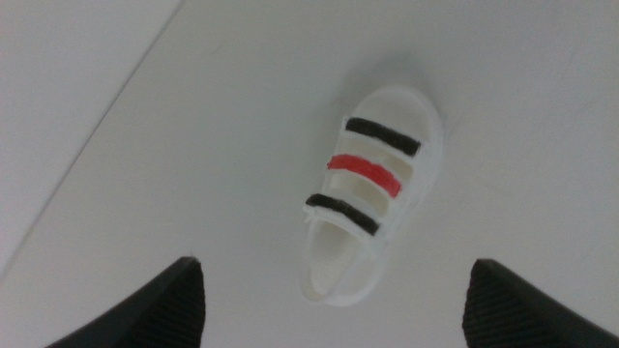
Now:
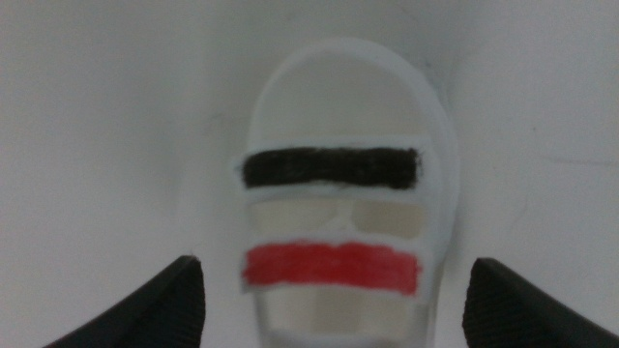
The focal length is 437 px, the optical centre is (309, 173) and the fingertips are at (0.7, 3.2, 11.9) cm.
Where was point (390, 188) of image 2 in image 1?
[403, 152]
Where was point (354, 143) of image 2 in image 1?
[397, 130]
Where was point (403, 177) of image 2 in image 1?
[411, 151]
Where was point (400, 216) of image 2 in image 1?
[404, 165]
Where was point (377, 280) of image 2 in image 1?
[382, 184]
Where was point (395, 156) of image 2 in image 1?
[411, 141]
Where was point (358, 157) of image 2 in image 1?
[396, 135]
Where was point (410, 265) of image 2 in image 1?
[397, 185]
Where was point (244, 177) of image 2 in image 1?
[346, 125]
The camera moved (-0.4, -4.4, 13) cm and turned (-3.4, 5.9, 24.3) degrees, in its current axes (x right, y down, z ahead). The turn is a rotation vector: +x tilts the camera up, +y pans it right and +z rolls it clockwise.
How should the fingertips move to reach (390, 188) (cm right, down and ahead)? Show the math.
Same point in image 1: (403, 152)
Lens distortion: small
With the camera's turn undone = (403, 152) rotated by (3.4, -5.9, -24.3) degrees = (336, 100)
Shift in y = 100 - 188 = -88 px
Pixels from centre = 100 - 173 = -73 px
Depth = (focal length × move down - pixels from centre × move ahead) / shift = (437 × (-4.4) - (-73) × 13) / (-88) = (-1922.8 - (-949)) / (-88) = -973.8 / (-88) = 11.1 cm
Right of the camera = (x - centre x) × depth / focal length = (390 - 309) × 11.1 / 437 = 2.1 cm
Down from the camera = (y - centre y) × depth / focal length = (188 - 173) × 11.1 / 437 = 0.4 cm
From the fingertips = (right, down, depth) - fingertips = (2.1, 0.4, 11.1) - (0.7, 3.2, 11.9) = (1.4, -2.8, -0.8) cm
Would the fingertips close on that exact spot? no
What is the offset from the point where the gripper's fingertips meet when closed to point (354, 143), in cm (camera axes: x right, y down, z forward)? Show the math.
Same point in image 1: (397, 130)
Lens distortion: small
With the camera's turn undone = (397, 130) rotated by (3.4, -5.9, -24.3) degrees = (322, 82)
Shift in y = 82 - 143 = -61 px
Pixels from centre = 82 - 173 = -91 px
Depth = (focal length × move down - pixels from centre × move ahead) / shift = (437 × (-4.4) - (-91) × 13) / (-61) = (-1922.8 - (-1183)) / (-61) = -739.8 / (-61) = 12.1 cm
Right of the camera = (x - centre x) × depth / focal length = (354 - 309) × 12.1 / 437 = 1.2 cm
Down from the camera = (y - centre y) × depth / focal length = (143 - 173) × 12.1 / 437 = -0.8 cm
From the fingertips = (right, down, depth) - fingertips = (1.2, -0.8, 12.1) - (0.7, 3.2, 11.9) = (0.5, -4.0, 0.2) cm
Would the fingertips close on that exact spot? no
